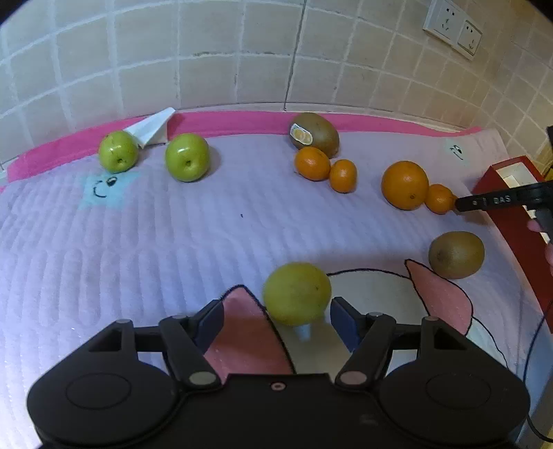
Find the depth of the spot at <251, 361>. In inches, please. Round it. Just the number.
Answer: 6
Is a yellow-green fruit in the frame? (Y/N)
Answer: Y
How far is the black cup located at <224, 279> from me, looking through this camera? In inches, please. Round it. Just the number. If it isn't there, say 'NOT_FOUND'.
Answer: NOT_FOUND
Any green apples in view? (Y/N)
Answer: Y
